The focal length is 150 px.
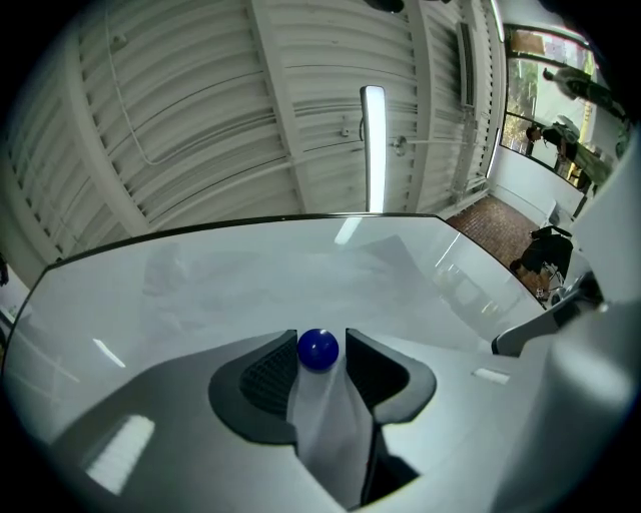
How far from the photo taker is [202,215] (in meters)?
1.18

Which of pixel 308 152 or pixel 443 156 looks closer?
pixel 308 152

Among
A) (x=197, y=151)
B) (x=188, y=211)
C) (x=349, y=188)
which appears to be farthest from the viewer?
(x=349, y=188)

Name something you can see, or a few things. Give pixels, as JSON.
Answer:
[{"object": "magnet", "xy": [317, 351]}]

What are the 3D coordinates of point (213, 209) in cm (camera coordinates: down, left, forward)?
(-42.8, 98.9, 120.0)

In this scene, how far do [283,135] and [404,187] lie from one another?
1.81m

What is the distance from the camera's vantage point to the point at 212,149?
89.7 cm

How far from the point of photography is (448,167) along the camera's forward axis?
1.89 metres

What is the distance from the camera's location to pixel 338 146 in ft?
4.23

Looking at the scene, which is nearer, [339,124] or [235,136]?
[235,136]

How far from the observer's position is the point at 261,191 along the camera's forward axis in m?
1.31

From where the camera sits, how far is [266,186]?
130.3 cm

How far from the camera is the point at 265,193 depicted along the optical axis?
134.0 cm

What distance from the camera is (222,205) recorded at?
121.8 centimetres

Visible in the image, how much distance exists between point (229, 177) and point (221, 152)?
223 mm

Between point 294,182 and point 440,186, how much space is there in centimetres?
249.3

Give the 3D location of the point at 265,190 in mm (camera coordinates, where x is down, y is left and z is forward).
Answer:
(-618, 519, 1322)

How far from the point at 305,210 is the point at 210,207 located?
0.91 meters
